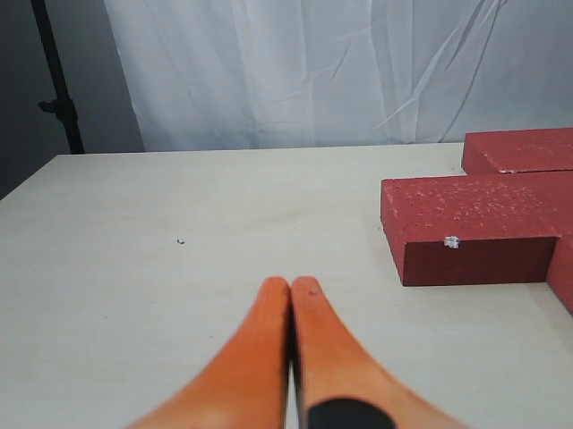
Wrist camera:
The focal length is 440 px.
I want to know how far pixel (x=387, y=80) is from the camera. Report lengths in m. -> I'd say 0.658 m.
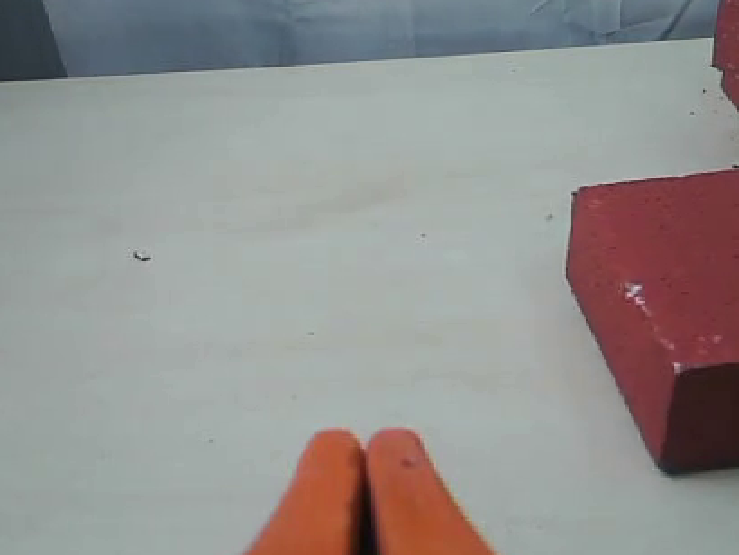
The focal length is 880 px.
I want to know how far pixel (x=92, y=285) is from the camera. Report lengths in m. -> I'd say 0.449 m.
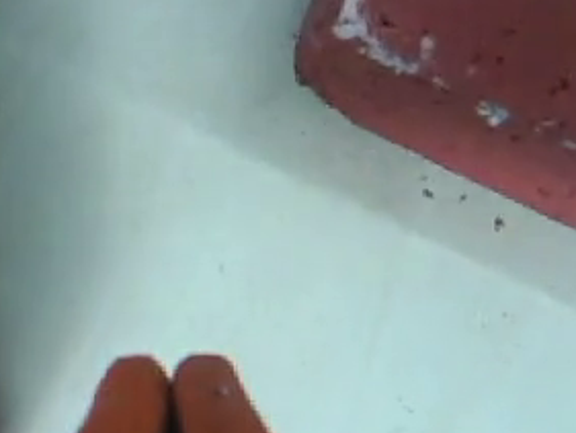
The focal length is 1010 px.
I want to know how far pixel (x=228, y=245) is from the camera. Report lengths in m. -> I'd say 0.195 m.
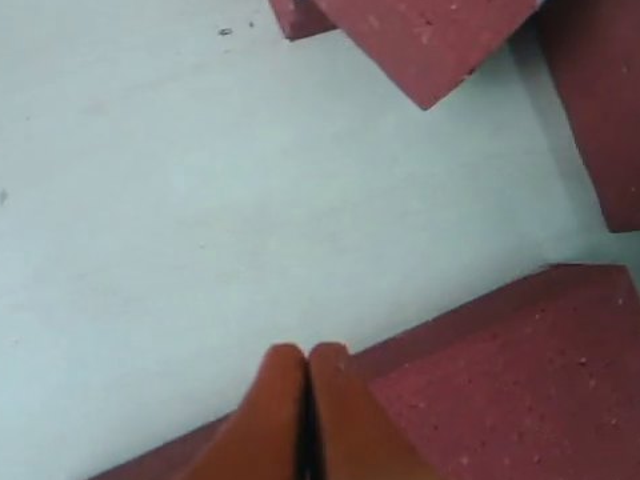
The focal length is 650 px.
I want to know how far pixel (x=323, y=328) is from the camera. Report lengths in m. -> I'd say 0.281 m.
